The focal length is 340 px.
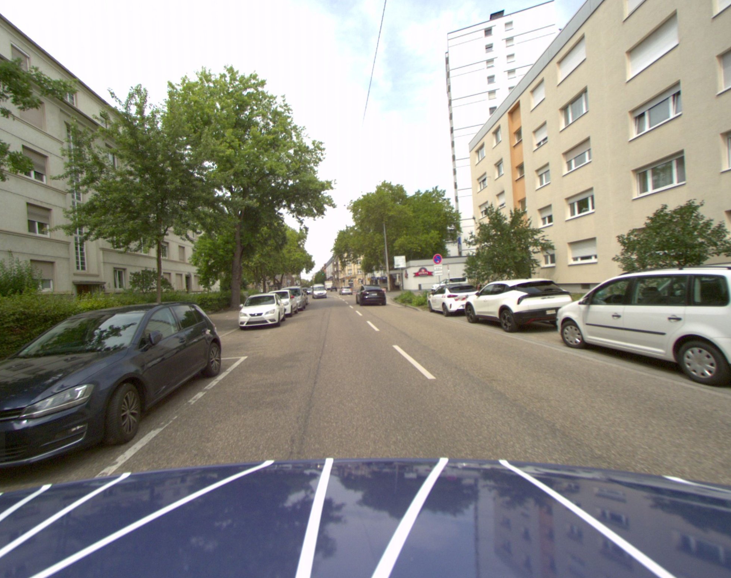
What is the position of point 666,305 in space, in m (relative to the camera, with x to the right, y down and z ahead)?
(4.91, 0.28, 6.19)

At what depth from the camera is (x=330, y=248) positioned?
63977 millimetres

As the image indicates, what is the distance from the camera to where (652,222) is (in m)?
13.7

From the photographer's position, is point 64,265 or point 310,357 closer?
point 310,357

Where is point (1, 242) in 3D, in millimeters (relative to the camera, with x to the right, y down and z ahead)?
(-17302, -2188, 14253)

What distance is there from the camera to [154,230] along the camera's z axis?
39.6ft

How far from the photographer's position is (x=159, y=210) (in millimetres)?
12411

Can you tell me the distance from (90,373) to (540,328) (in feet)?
35.6

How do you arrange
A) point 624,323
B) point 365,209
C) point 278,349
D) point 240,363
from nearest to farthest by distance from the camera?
point 624,323 < point 240,363 < point 278,349 < point 365,209

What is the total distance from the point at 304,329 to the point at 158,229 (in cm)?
673

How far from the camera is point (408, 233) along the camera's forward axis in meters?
51.7

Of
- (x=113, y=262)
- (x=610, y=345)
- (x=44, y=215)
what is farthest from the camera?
(x=113, y=262)

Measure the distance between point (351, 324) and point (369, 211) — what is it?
42375mm

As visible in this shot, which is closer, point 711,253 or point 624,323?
point 624,323

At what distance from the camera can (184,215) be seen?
39.3 feet

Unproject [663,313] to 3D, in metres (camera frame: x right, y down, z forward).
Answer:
(4.49, 0.38, 5.70)

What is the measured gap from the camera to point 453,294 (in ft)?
50.4

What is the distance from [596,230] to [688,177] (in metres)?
5.34

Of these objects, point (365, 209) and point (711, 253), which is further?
point (365, 209)

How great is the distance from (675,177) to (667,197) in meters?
0.86

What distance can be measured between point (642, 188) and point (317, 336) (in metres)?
16.8

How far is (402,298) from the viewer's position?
25803 mm

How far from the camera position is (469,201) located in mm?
63555
